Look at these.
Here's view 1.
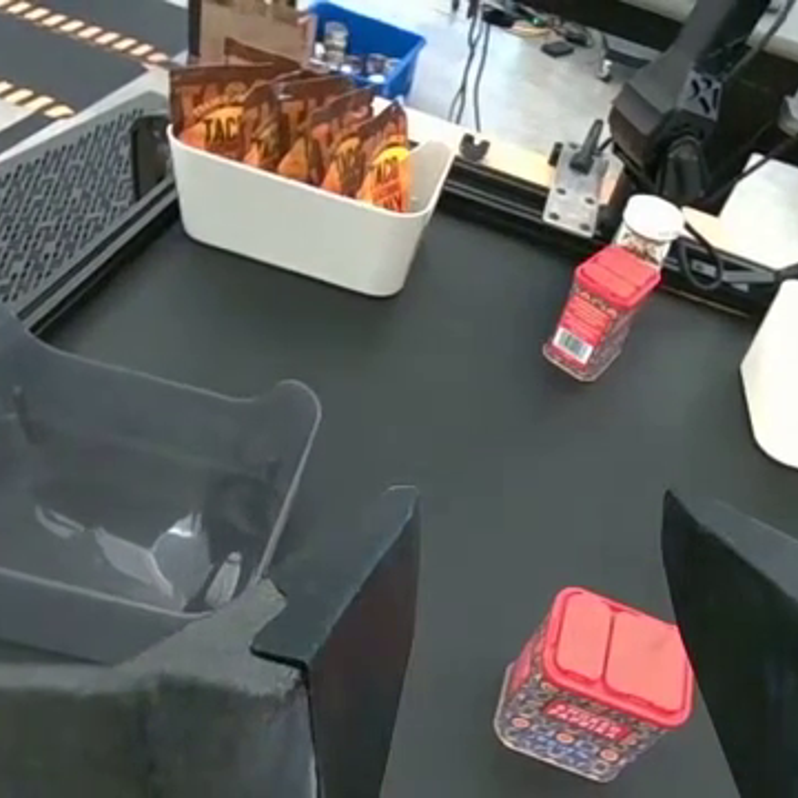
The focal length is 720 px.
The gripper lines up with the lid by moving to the right.
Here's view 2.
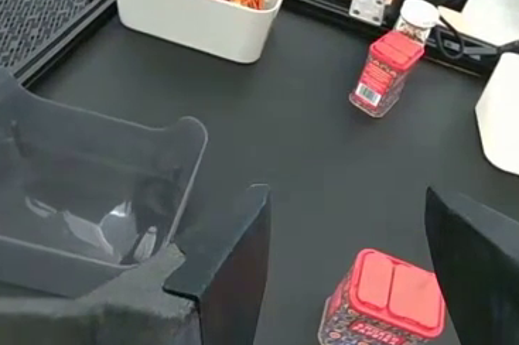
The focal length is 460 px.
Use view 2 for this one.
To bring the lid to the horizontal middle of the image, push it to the left.
